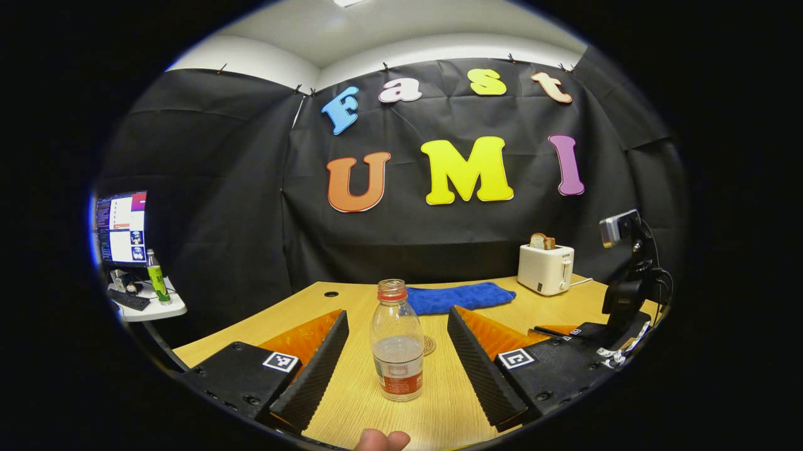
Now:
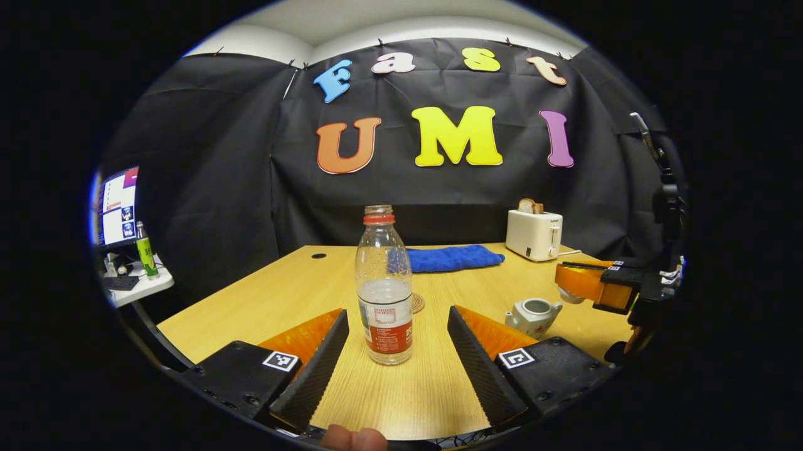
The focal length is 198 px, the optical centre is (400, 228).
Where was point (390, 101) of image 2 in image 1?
[399, 134]
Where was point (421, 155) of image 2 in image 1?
[432, 192]
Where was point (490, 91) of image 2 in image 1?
[498, 118]
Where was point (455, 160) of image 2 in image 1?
[466, 197]
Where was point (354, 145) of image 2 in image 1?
[365, 181]
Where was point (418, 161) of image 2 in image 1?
[428, 200]
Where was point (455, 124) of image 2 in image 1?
[465, 158]
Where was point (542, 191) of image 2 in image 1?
[554, 222]
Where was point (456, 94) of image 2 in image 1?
[464, 124]
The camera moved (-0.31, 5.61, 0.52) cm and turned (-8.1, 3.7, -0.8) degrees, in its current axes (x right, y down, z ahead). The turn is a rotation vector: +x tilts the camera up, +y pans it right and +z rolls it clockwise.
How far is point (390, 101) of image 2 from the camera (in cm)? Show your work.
Same point in image 1: (399, 134)
Lens distortion: too large to triangulate
Estimated depth ≈ 65.8 cm
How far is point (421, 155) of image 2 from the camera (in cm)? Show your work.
Same point in image 1: (432, 192)
Lens distortion: too large to triangulate
Estimated depth ≈ 65.4 cm
